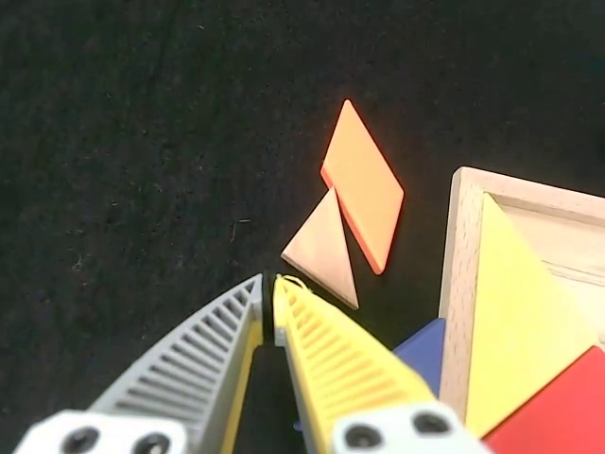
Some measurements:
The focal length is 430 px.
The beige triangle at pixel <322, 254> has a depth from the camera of 16.1 cm.
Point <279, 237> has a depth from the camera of 17.0 cm.
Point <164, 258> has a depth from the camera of 16.3 cm.
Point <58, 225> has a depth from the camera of 16.3 cm.
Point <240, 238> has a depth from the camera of 16.8 cm.
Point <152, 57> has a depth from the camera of 19.0 cm.
